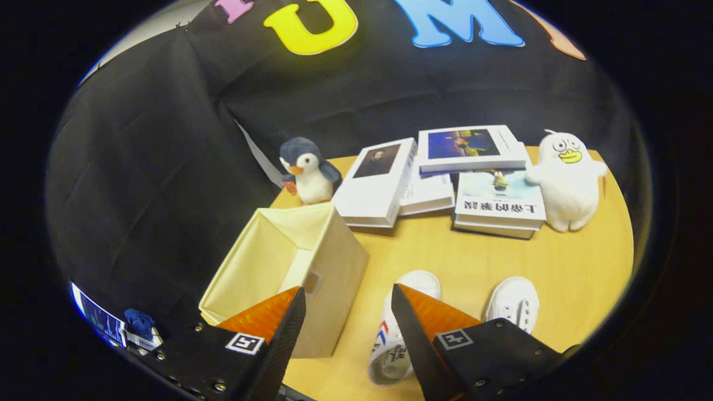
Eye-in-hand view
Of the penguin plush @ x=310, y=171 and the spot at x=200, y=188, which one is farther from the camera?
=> the spot at x=200, y=188
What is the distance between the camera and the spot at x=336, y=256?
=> 29 centimeters
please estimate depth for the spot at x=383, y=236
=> 42 centimeters
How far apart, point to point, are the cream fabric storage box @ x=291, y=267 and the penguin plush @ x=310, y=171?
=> 27 centimeters
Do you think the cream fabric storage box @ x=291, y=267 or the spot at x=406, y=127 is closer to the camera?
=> the cream fabric storage box @ x=291, y=267
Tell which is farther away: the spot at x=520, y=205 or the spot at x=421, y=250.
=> the spot at x=421, y=250
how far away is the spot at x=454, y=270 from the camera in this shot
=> 31 centimeters
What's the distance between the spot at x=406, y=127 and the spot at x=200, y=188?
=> 96 centimeters
